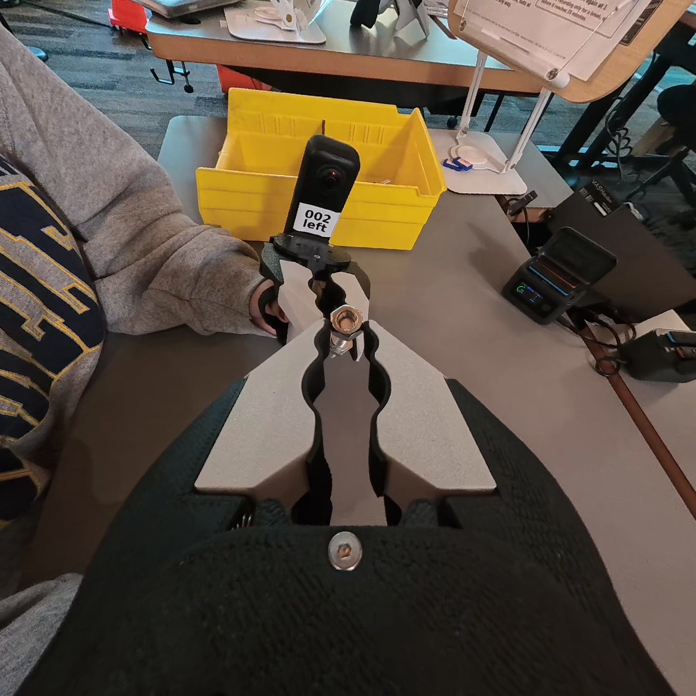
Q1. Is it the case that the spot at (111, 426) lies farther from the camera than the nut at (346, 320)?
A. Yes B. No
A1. A.

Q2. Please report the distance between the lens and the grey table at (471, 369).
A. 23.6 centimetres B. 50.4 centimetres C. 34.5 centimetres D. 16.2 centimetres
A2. C.

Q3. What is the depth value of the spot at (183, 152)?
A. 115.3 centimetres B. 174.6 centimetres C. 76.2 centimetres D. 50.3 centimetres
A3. D.

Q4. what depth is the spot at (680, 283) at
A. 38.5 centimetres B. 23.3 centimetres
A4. A.

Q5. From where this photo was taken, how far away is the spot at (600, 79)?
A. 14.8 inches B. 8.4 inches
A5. A.

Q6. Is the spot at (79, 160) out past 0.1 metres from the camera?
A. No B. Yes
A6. B.

